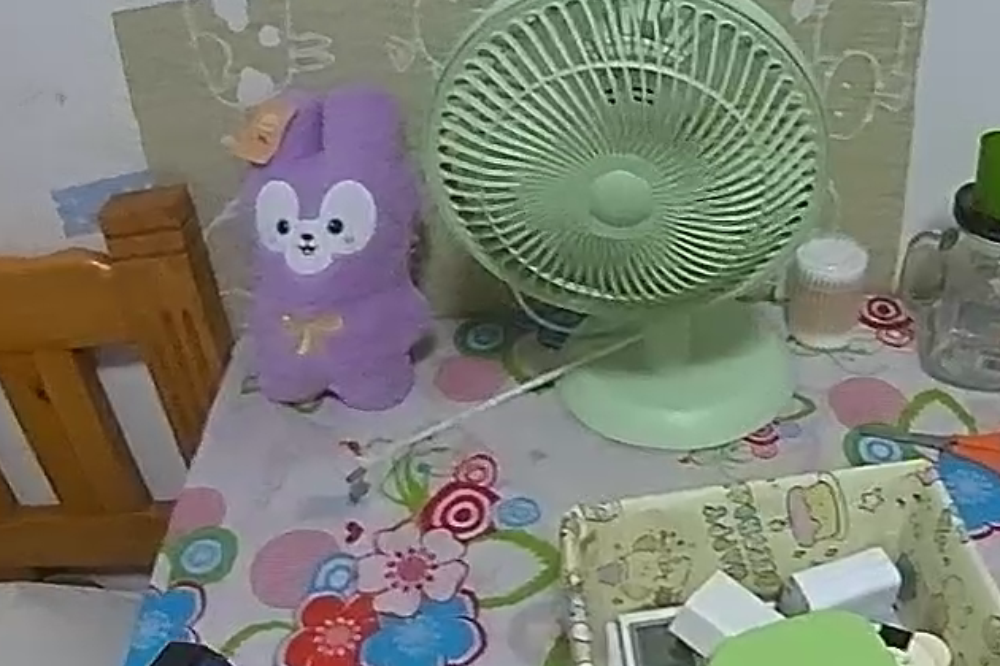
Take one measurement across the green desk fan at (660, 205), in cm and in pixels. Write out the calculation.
Actual size ≈ 21.4 cm
Opposite edges: (425, 170), (808, 228)
Size in pixels = √((808 − 425)² + (228 − 170)²) = 387 px
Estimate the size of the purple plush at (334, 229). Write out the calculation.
Actual size ≈ 22.3 cm
Opposite edges: (329, 93), (341, 404)
Size in pixels = √((341 − 329)² + (404 − 93)²) = 311 px
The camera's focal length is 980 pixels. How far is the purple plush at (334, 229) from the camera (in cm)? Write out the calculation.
Distance = focal length × actual size / size in pixels = 980 × 22.3 / 311 = 70.3 cm
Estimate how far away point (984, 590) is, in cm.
43.2
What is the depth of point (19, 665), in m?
0.559
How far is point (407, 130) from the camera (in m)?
0.677
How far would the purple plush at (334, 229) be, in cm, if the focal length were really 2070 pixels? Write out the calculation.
Distance = focal length × actual size / size in pixels = 2070 × 22.3 / 311 = 148.4 cm
